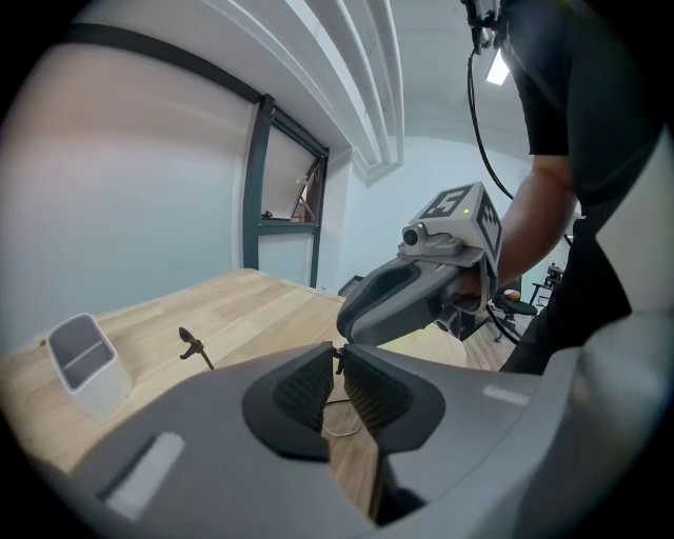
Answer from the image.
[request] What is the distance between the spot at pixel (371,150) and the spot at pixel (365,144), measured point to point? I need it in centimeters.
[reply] 15.4 centimeters.
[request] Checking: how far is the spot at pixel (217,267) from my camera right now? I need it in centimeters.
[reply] 84.9 centimeters.
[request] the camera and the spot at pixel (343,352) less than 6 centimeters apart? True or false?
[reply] False.
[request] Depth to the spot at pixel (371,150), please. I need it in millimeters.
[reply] 1804 millimeters.
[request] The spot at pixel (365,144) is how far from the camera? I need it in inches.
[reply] 66.2 inches.
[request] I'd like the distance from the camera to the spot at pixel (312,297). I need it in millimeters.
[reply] 478 millimeters.
